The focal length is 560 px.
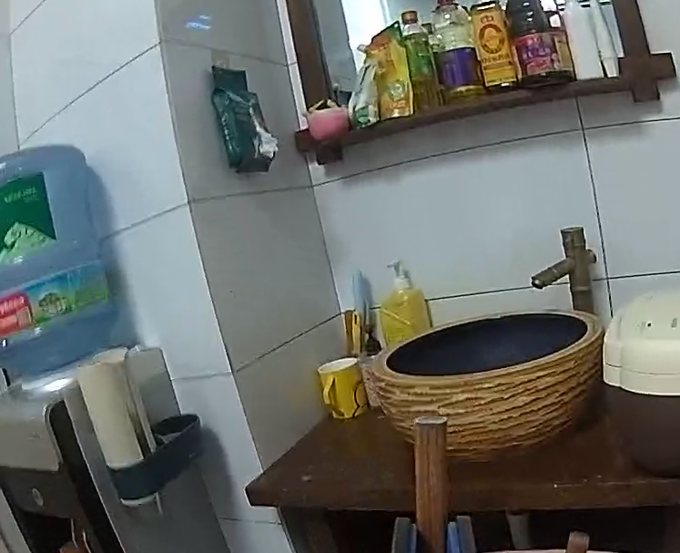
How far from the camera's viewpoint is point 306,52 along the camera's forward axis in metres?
1.199

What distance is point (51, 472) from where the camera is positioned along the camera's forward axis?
2.620ft

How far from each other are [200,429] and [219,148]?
1.708 ft

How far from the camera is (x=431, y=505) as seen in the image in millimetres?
114

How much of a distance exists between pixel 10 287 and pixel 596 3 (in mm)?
1140

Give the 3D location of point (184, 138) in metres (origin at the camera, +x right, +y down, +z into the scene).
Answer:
(-0.272, -0.245, 0.932)

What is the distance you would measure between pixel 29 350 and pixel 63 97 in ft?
1.726

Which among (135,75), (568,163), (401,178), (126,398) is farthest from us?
(401,178)

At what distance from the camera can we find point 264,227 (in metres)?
1.096

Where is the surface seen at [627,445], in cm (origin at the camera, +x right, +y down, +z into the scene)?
(36.7, 20.8, 62.4)

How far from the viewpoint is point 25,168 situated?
837mm

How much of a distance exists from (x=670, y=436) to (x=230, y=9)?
1.113 metres

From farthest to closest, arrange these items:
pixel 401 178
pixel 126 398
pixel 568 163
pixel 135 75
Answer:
pixel 401 178 → pixel 568 163 → pixel 135 75 → pixel 126 398

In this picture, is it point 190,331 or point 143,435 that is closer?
point 143,435

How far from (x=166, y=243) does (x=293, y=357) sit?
13.53 inches

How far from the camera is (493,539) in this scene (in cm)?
96.1

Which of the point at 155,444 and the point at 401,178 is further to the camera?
the point at 401,178

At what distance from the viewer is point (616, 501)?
60.6cm

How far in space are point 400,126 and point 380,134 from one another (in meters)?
0.053

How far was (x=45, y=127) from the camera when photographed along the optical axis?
3.533 ft

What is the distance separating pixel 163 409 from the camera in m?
0.995

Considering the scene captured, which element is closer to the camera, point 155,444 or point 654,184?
point 155,444

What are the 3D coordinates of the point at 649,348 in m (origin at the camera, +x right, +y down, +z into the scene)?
(0.350, 0.071, 0.564)
